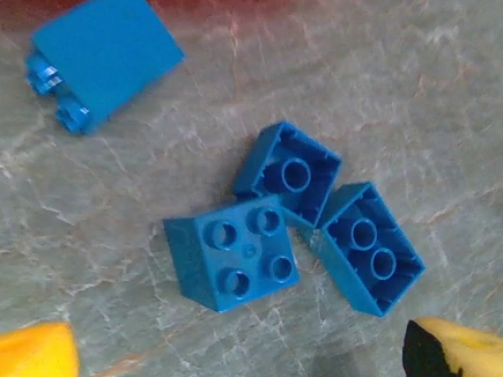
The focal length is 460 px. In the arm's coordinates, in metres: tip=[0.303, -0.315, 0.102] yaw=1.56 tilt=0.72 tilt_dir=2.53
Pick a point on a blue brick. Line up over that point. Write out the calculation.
Blue brick: pixel (288, 165)
Going straight down, the gripper lands at: (136, 294)
Gap right in the picture ≈ 0.055 m
Gap up in the picture ≈ 0.049 m
Picture right, in the arm's axes = (cos(yaw), sin(yaw)) = (cos(1.56), sin(1.56)) = (0.011, 1.000)
Picture up, in the arm's axes = (-sin(yaw), cos(yaw)) = (-1.000, 0.011)
Move = gap right * picture right + gap up * picture up = 0.055 * (0.011, 1.000) + 0.049 * (-1.000, 0.011) = (-0.048, 0.056) m
Goal = tip + move = (0.303, -0.315) + (-0.048, 0.056) = (0.255, -0.259) m
Distance to move = sqrt((-0.048)^2 + 0.056^2) = 0.074 m
Lined up already (within 0.02 m)? 0.074 >= 0.02, so no
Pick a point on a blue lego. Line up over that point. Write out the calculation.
Blue lego: pixel (98, 53)
Going straight down, the gripper lands at: (136, 294)
Gap right in the picture ≈ -0.021 m
Gap up in the picture ≈ 0.079 m
Picture right, in the arm's axes = (cos(yaw), sin(yaw)) = (cos(1.56), sin(1.56)) = (0.011, 1.000)
Picture up, in the arm's axes = (-sin(yaw), cos(yaw)) = (-1.000, 0.011)
Move = gap right * picture right + gap up * picture up = -0.021 * (0.011, 1.000) + 0.079 * (-1.000, 0.011) = (-0.079, -0.020) m
Goal = tip + move = (0.303, -0.315) + (-0.079, -0.020) = (0.224, -0.335) m
Distance to move = sqrt((-0.079)^2 + (-0.020)^2) = 0.081 m
Lined up already (within 0.02 m)? 0.081 >= 0.02, so no
